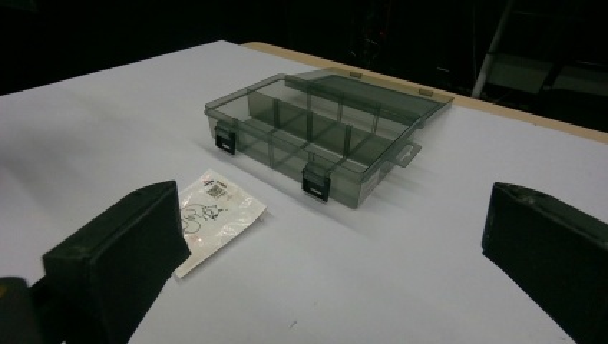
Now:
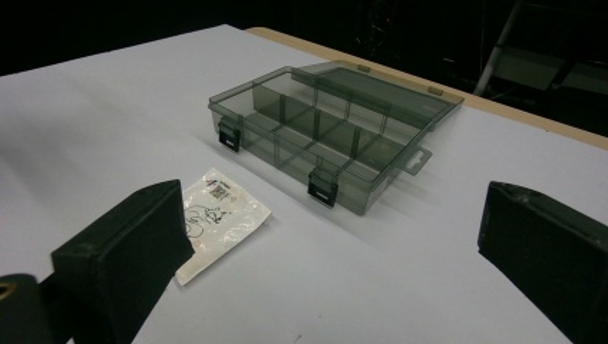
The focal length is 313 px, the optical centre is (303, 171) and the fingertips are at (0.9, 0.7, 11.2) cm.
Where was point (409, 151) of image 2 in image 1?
[398, 145]
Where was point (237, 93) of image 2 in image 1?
[233, 99]
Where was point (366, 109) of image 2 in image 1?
[358, 111]
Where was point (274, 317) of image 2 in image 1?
[270, 305]
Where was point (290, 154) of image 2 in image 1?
[284, 153]
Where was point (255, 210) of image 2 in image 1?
[251, 206]
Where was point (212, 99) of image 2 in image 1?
[209, 105]
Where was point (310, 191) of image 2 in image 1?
[304, 187]
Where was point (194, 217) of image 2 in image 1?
[191, 214]
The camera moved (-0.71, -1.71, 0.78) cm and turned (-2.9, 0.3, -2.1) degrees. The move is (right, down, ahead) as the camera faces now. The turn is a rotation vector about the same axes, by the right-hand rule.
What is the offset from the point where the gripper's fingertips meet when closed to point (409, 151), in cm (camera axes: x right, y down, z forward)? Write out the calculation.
Same point in image 1: (398, 145)
Lens distortion: small
With the camera's turn undone = (398, 145) rotated by (2.9, -0.3, 2.1) degrees = (398, 133)
Shift in y = 133 - 151 = -18 px
Pixels from centre = 133 - 171 = -38 px
Depth = (focal length · move down - pixels from centre · move ahead) / shift = (313 · (-1.71) - (-38) · 0.78) / (-18) = (-535.23 - (-29.64)) / (-18) = -505.59 / (-18) = 28.1 cm
Right of the camera = (x - centre x) · depth / focal length = (409 - 303) · 28.1 / 313 = 9.5 cm
Down from the camera = (y - centre y) · depth / focal length = (151 - 171) · 28.1 / 313 = -1.8 cm
Offset = (right, down, depth) - fingertips = (9.5, -1.8, 28.1) - (0.9, 0.7, 11.2) = (8.6, -2.5, 16.9) cm
Is that point where the fingertips would close? no
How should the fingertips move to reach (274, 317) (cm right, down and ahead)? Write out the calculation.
Same point in image 1: (270, 305)
Lens distortion: small
With the camera's turn undone = (270, 305) rotated by (2.9, -0.3, 2.1) degrees = (265, 285)
Shift in y = 285 - 317 = -32 px
Pixels from centre = 285 - 171 = 114 px
Depth = (focal length · move down - pixels from centre · move ahead) / shift = (313 · (-1.71) - 114 · 0.78) / (-32) = (-535.23 - 88.92) / (-32) = -624.15 / (-32) = 19.5 cm
Right of the camera = (x - centre x) · depth / focal length = (274 - 303) · 19.5 / 313 = -1.8 cm
Down from the camera = (y - centre y) · depth / focal length = (317 - 171) · 19.5 / 313 = 9.1 cm
Offset = (right, down, depth) - fingertips = (-1.8, 9.1, 19.5) - (0.9, 0.7, 11.2) = (-2.7, 8.4, 8.3) cm
Is that point where the fingertips would close? no
